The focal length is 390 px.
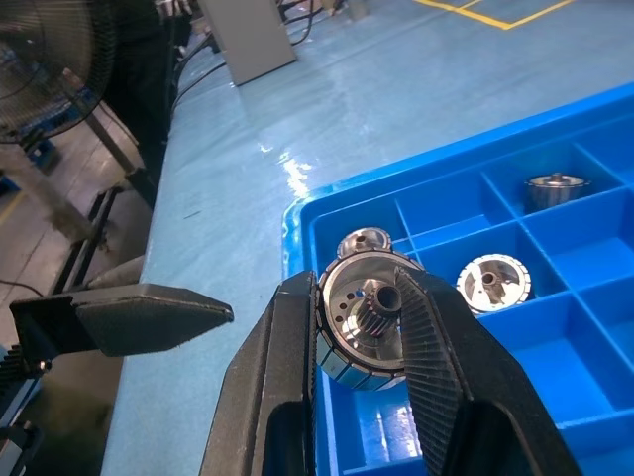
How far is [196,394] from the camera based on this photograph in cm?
25.9

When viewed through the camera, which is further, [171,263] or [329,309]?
[171,263]

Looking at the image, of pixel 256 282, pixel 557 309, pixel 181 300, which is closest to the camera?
pixel 181 300

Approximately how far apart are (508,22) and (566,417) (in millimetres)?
497

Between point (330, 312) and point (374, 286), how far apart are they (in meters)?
0.02

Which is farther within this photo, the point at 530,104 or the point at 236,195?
the point at 236,195

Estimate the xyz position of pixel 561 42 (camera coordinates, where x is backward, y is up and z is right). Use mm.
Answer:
(-410, 207, 267)

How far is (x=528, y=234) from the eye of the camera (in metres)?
0.20

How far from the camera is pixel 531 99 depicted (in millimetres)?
358

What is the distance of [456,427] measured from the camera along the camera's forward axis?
0.06 metres

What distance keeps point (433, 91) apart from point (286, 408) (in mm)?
447

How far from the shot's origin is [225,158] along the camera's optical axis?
0.51m

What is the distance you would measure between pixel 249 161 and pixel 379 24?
38.9 centimetres

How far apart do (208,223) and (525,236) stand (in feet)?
1.00

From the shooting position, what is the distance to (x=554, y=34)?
16.81 inches

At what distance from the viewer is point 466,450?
0.06m

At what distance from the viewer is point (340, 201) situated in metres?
0.25

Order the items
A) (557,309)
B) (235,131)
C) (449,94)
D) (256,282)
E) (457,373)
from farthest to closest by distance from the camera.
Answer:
1. (235,131)
2. (449,94)
3. (256,282)
4. (557,309)
5. (457,373)

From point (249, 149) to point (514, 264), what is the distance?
37.9cm

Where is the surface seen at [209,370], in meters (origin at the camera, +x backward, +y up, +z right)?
(-0.268, -0.092, -0.069)

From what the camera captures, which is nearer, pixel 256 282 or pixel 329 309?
pixel 329 309

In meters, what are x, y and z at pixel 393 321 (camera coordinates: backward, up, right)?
(-0.102, -0.022, 0.022)

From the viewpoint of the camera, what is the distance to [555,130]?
22.6cm
